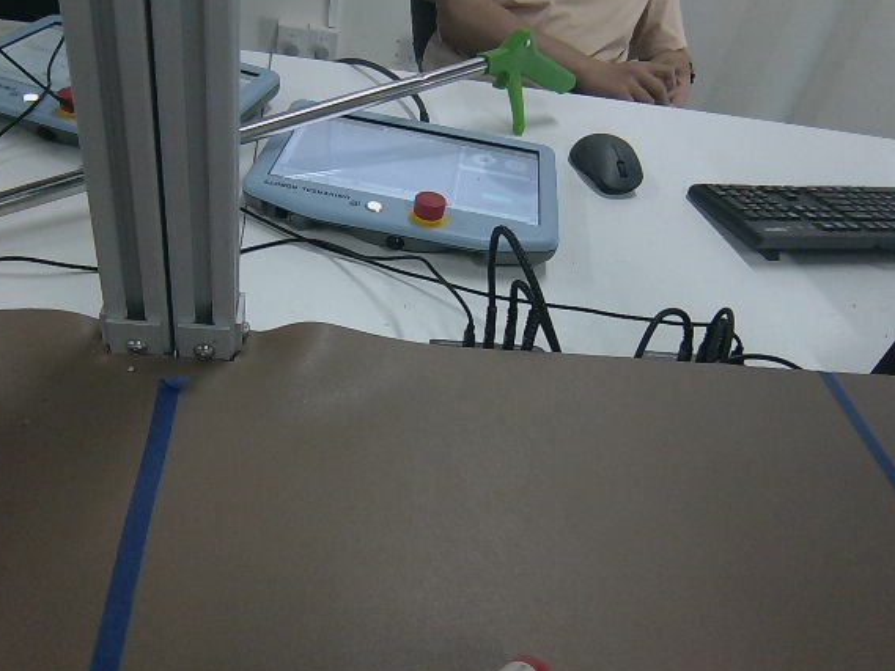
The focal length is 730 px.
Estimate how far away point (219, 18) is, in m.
0.272
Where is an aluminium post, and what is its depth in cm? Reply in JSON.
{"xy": [164, 159], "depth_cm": 30.7}
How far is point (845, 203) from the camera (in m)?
0.870
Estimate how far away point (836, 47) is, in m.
1.940
